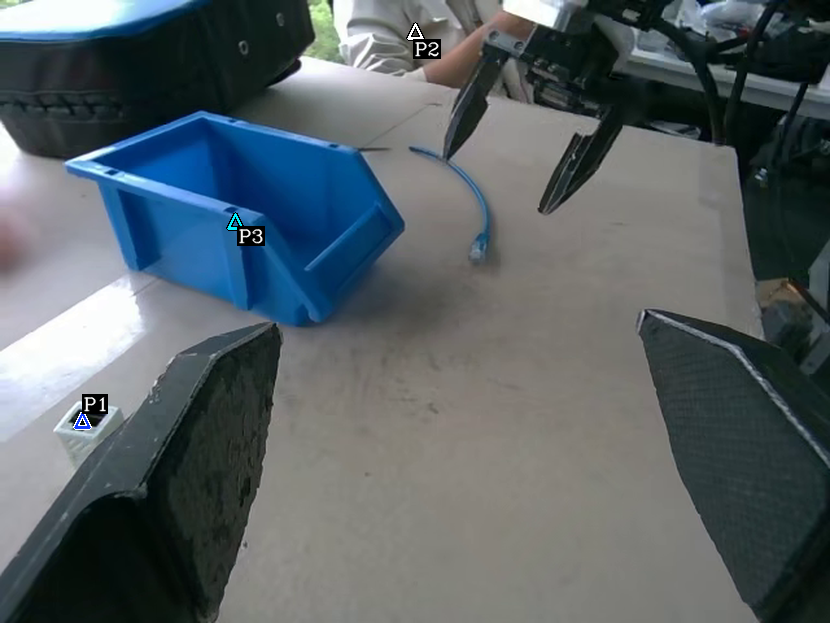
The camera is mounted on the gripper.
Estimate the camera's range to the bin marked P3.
about 26.3 cm

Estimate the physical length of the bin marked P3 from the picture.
about 18.7 cm

